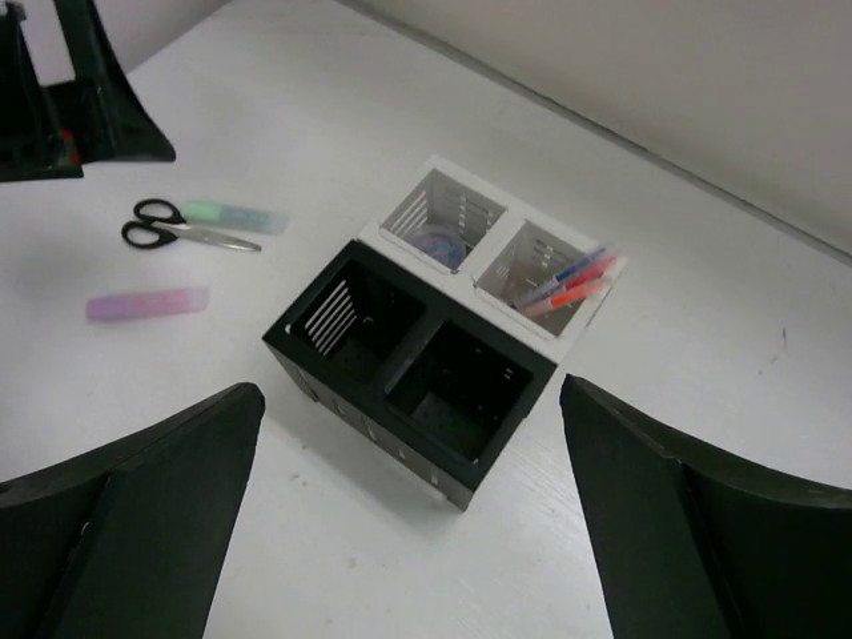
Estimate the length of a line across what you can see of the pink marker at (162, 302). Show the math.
Real span: about 11.8 cm
Opposite edges: (87, 311), (208, 298)
Apparent span = sqrt((208 - 87)^2 + (311 - 298)^2) = 122 px
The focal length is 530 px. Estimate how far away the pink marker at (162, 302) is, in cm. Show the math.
Depth = focal length * real span / apparent span = 530 * 11.8 / 122 = 51.3 cm
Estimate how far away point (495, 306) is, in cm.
39.0
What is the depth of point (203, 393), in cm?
50.1
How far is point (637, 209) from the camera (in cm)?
58.2
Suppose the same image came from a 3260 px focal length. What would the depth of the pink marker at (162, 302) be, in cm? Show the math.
Depth = focal length * real span / apparent span = 3260 * 11.8 / 122 = 315.3 cm
